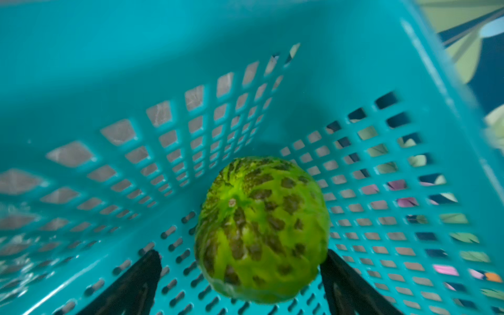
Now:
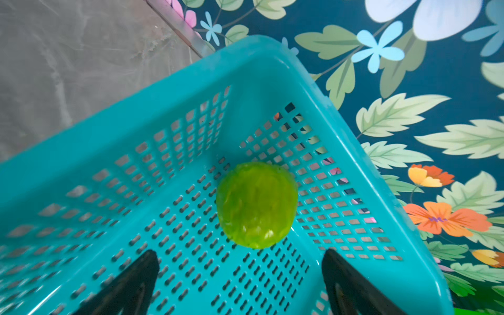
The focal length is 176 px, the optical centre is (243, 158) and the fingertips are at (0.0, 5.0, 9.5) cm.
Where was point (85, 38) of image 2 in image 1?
out of view
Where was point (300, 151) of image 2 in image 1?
[386, 175]
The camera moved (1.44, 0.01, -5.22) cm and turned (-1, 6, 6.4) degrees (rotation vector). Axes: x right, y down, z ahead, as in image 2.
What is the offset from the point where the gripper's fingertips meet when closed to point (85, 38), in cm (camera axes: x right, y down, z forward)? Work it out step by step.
Same point in image 1: out of view, so can't triangulate
Estimated depth ~ 17.0 cm
Right of the camera ~ -15.3 cm
Down from the camera ~ -10.9 cm
From the fingertips = (right, down, depth) - fingertips = (-15.3, -10.9, 17.0) - (0.0, 5.0, 9.5) = (-15.3, -15.9, 7.5) cm
Between the fingers? no
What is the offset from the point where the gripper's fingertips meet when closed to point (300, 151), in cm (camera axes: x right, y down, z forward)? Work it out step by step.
Same point in image 1: (386, 175)
Lens distortion: small
Without the rotation = (386, 175) rotated by (1, -6, -6.4) degrees = (358, 157)
Parallax in x = 358 - 300 = 58 px
Pixels from centre = 358 - 243 = 115 px
Depth = (focal length * move right - pixels from centre * move ahead) / parallax = (176 * 1.44 - 115 * (-5.22)) / 58 = (253.44 - (-600.3)) / 58 = 853.74 / 58 = 14.7 cm
Right of the camera = (x - centre x) * depth / focal length = (300 - 243) * 14.7 / 176 = 4.8 cm
Down from the camera = (y - centre y) * depth / focal length = (151 - 158) * 14.7 / 176 = -0.6 cm
From the fingertips = (right, down, depth) - fingertips = (4.8, -0.6, 14.7) - (0.0, 5.0, 9.5) = (4.8, -5.6, 5.2) cm
Between the fingers? no
